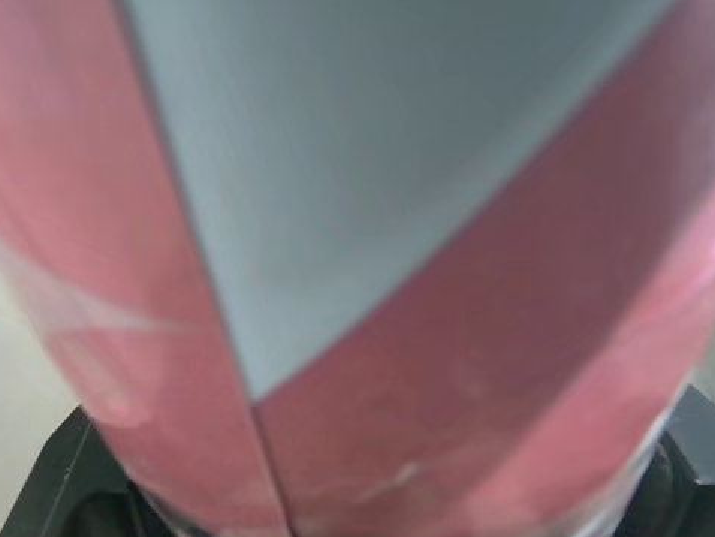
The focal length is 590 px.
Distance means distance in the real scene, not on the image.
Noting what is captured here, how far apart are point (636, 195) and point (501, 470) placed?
0.031 meters

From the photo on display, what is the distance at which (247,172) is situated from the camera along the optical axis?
0.052 metres

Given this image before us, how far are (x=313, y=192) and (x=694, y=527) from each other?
2.12 inches

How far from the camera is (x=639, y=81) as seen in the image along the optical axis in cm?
5.9

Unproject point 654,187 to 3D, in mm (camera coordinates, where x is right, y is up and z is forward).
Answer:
(31, 8, 63)

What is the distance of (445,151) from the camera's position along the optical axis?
0.054 metres

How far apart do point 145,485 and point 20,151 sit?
37mm

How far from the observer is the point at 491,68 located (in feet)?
0.178

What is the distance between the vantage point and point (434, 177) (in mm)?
54

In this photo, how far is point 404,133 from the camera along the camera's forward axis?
0.174 ft

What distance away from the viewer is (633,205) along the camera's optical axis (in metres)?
0.062

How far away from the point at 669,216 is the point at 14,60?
6.8 centimetres

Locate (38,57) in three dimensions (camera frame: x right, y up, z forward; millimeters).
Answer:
(-29, 19, 52)

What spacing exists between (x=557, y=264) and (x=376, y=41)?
0.026m

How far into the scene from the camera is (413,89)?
5.2cm

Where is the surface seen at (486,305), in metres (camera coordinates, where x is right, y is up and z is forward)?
(0.012, -0.003, 0.054)

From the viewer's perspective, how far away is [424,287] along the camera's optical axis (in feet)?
0.173
